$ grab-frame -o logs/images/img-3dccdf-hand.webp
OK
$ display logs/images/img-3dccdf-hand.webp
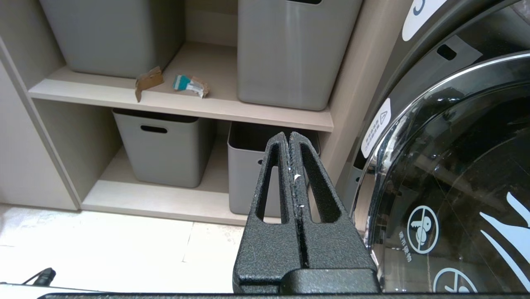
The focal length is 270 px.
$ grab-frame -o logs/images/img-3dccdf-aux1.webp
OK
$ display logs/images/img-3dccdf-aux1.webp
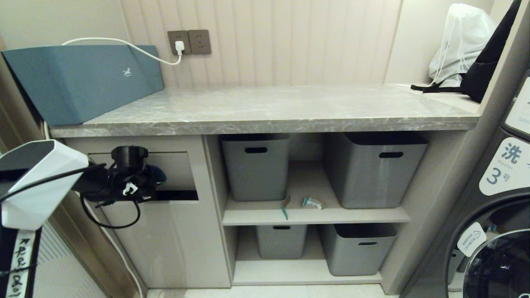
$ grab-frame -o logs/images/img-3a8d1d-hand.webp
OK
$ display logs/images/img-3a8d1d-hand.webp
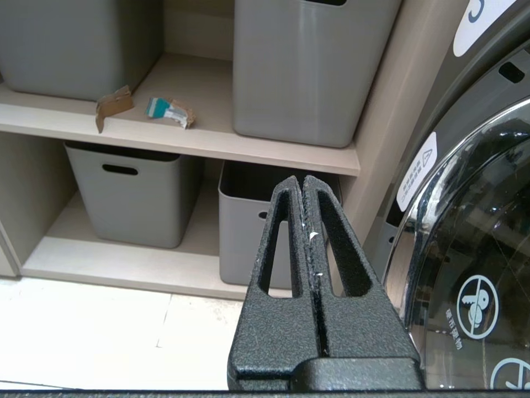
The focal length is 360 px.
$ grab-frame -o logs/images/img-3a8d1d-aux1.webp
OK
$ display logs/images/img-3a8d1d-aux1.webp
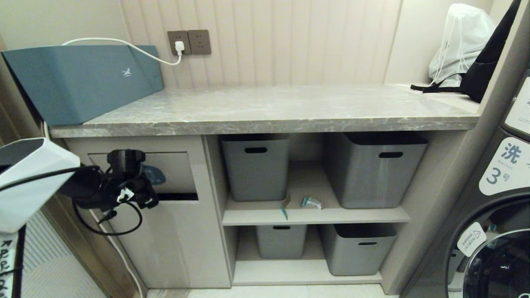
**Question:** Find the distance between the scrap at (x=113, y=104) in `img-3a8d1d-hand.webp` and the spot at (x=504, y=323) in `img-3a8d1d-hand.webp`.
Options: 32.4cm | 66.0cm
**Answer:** 66.0cm

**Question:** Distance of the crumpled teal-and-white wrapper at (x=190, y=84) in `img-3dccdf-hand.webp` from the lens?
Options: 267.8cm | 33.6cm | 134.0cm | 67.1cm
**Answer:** 67.1cm

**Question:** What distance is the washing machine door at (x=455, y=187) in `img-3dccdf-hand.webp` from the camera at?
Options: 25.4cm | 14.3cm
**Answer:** 25.4cm

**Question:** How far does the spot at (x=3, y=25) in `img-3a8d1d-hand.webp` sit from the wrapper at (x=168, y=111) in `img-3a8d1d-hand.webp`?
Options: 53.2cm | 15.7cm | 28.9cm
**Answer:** 28.9cm

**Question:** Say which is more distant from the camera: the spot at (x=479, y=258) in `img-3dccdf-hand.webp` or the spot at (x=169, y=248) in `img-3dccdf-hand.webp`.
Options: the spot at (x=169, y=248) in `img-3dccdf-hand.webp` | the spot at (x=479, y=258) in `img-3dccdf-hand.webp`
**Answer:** the spot at (x=169, y=248) in `img-3dccdf-hand.webp`

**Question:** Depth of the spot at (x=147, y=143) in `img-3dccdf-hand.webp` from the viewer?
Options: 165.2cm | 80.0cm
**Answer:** 80.0cm

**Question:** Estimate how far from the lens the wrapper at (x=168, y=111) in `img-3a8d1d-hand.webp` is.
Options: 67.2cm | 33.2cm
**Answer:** 67.2cm

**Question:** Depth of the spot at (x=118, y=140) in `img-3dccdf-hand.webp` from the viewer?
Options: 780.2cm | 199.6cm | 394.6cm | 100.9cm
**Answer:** 100.9cm

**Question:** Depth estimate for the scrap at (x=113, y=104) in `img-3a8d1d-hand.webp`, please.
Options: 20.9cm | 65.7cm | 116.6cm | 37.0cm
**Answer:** 65.7cm

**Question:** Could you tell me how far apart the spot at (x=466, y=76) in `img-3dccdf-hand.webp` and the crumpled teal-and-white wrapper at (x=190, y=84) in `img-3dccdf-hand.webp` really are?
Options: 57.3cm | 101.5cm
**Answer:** 57.3cm

